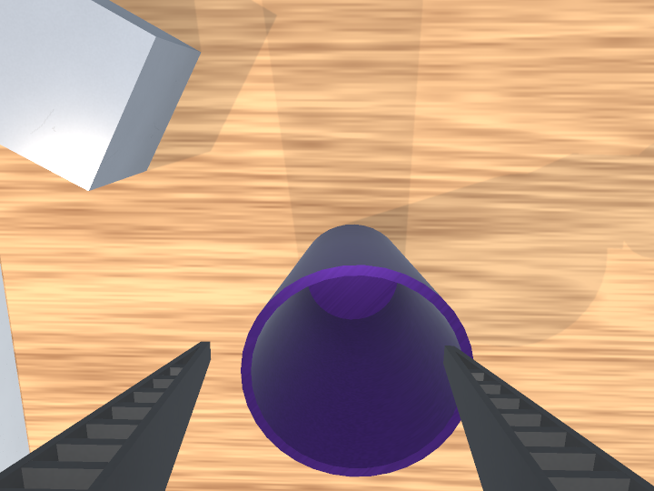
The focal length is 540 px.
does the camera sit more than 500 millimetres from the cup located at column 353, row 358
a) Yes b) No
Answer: b)
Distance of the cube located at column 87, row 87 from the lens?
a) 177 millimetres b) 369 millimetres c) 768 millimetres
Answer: a)
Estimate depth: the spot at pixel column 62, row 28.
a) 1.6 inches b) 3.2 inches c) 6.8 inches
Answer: c)
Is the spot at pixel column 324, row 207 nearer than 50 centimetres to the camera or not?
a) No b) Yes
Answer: b)
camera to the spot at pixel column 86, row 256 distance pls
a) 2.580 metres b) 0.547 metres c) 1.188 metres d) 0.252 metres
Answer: d)
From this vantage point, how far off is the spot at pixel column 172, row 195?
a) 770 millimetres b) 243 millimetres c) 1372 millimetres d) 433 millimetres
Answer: b)
